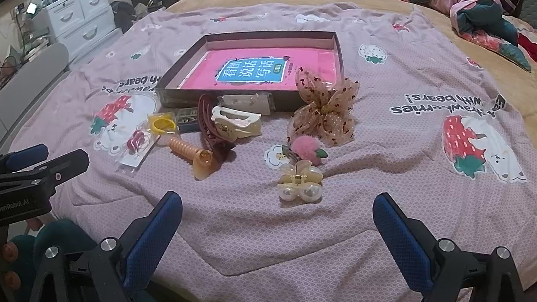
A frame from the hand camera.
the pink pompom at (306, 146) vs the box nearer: the pink pompom
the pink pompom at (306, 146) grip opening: 35 mm
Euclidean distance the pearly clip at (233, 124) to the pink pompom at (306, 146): 102 mm
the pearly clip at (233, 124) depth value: 297 mm
